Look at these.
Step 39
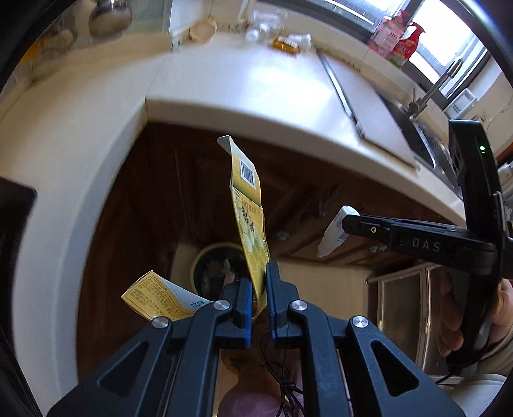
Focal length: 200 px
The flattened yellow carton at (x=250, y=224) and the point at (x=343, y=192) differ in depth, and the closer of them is the flattened yellow carton at (x=250, y=224).
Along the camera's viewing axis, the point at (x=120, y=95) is 16 cm out.
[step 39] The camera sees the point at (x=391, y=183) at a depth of 28 cm.
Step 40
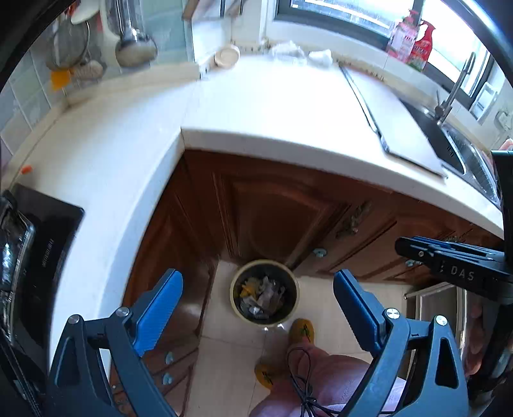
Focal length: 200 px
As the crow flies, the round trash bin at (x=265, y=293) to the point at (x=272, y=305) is 6 cm.
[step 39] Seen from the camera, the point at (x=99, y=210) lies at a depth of 16 cm.
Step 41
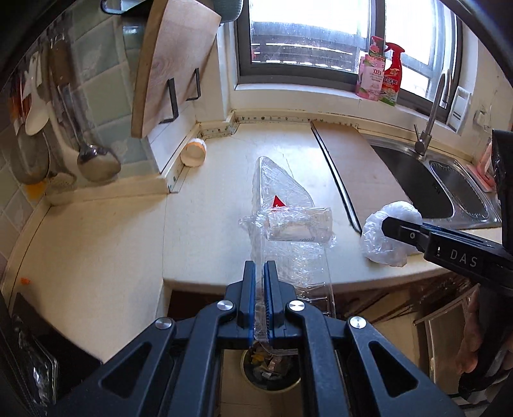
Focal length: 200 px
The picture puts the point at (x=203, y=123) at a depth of 52 cm.
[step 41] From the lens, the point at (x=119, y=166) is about 32 cm away.
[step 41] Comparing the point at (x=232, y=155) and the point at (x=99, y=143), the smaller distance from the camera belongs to the point at (x=99, y=143).
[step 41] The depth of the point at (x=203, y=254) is 28 cm.
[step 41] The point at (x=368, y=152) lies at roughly 46 cm from the camera.
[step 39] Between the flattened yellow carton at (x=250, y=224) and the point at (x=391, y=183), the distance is 29 cm.
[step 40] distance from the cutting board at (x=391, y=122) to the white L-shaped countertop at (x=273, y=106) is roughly 24 cm
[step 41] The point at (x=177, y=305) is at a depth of 29 cm.
